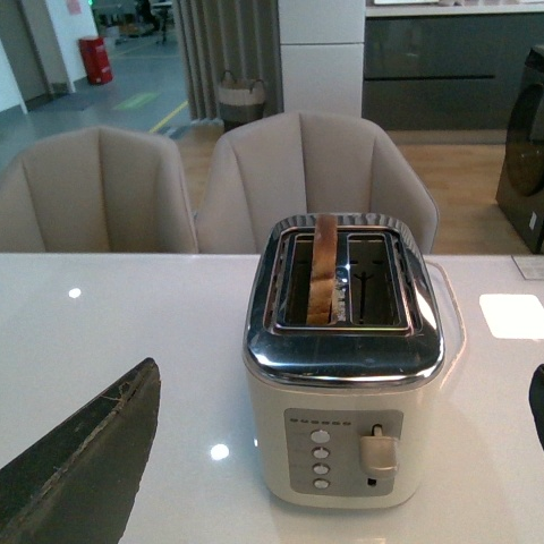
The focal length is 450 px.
the raised lever real width: 2.5 cm
farther from camera (the toaster vs the bread): the bread
